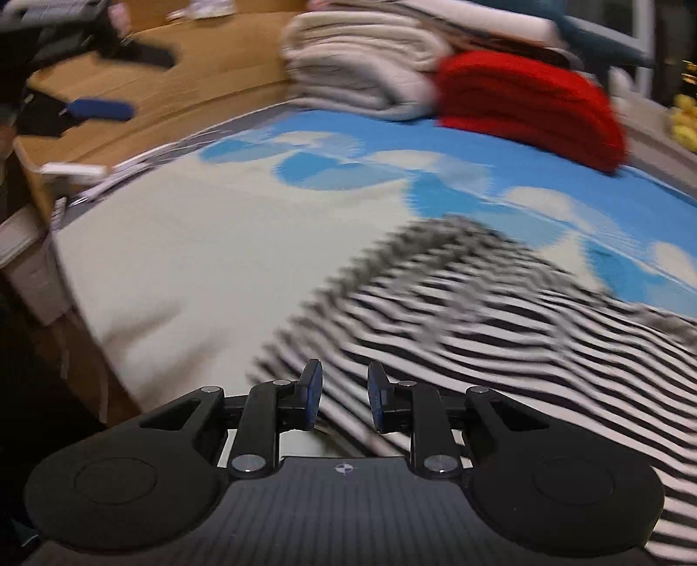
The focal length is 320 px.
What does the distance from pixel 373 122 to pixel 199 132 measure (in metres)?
0.56

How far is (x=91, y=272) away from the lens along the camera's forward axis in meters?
0.39

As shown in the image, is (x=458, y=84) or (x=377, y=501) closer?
(x=377, y=501)

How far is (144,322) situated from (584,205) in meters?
0.73

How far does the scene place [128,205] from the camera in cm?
53.7

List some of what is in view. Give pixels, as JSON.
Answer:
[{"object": "black-and-white striped garment", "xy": [501, 322]}]

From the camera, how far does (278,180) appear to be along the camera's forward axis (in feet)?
1.84

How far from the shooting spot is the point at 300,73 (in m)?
0.95

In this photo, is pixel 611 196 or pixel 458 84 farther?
pixel 458 84

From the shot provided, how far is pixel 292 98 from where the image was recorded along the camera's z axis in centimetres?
104.1

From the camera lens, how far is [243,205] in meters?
0.50

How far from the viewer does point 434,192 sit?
0.50 metres

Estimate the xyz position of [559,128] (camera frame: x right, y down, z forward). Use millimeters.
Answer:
(547, -425, 626)

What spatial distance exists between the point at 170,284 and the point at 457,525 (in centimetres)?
40.1

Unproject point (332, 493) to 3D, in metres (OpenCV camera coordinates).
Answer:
(-0.003, 0.035, 0.049)

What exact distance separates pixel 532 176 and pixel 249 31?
101.5 cm

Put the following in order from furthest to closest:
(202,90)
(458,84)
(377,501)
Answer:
(202,90), (458,84), (377,501)

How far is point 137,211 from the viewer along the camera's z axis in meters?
0.52
